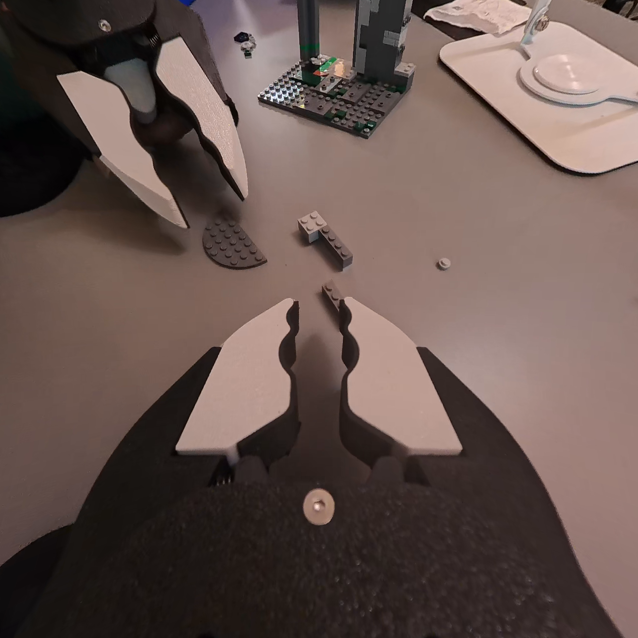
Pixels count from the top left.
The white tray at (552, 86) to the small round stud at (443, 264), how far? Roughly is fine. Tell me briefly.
Roughly 0.23 m.
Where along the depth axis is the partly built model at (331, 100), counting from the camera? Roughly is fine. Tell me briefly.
It's about 0.27 m away.
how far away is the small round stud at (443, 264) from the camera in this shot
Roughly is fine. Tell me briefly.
0.19 m from the camera.
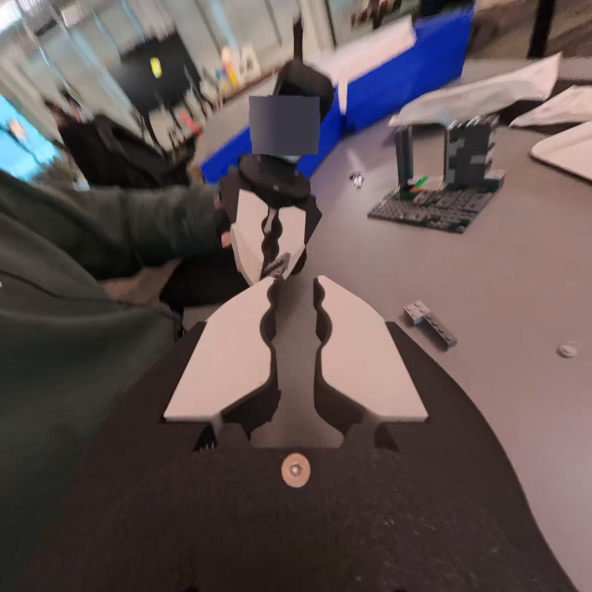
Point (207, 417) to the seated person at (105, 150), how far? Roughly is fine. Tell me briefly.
Roughly 1.44 m.
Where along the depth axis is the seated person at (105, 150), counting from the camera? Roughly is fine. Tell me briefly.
It's about 1.07 m away.
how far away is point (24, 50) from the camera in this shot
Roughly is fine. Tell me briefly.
3.73 m from the camera.
